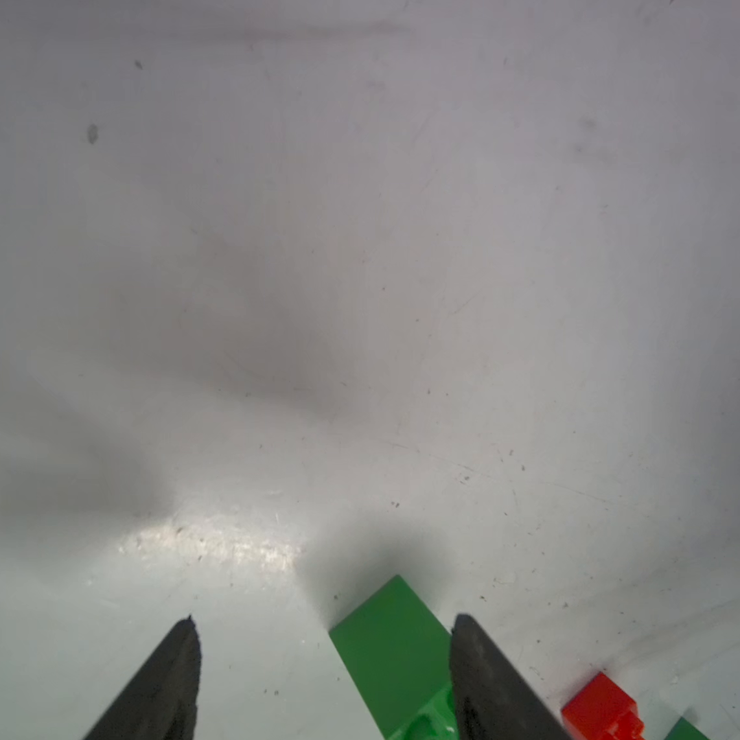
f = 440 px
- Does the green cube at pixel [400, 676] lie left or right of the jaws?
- The answer is right.
